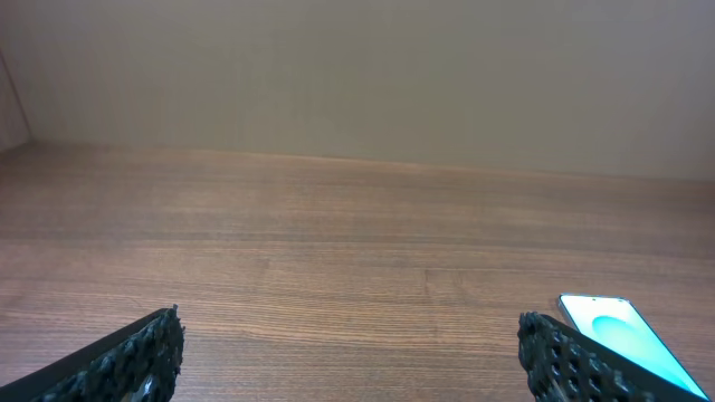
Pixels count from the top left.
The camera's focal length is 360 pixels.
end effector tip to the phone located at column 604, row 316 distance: 13.3 in
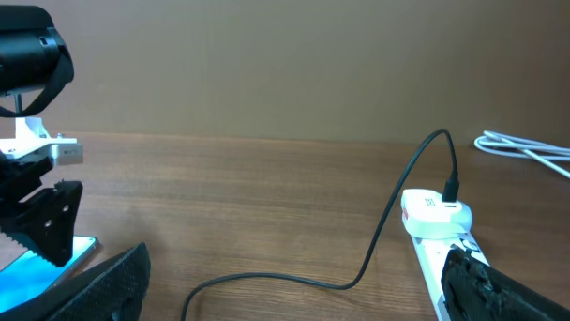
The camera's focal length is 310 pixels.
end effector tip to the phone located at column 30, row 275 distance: 14.2 in
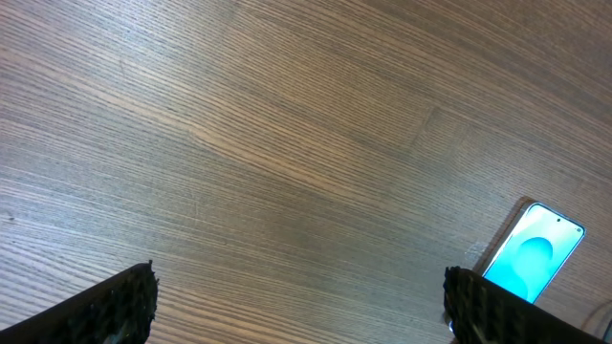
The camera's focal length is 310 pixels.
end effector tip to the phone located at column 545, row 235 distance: 11.5 in
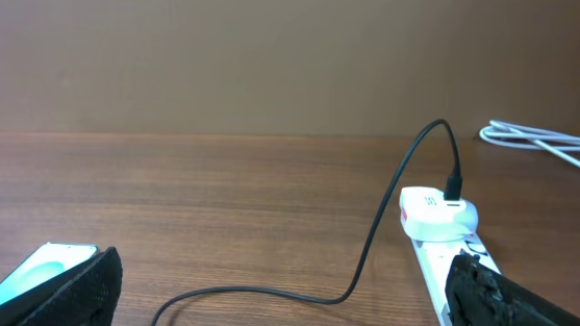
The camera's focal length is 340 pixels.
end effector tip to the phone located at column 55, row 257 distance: 14.0 in
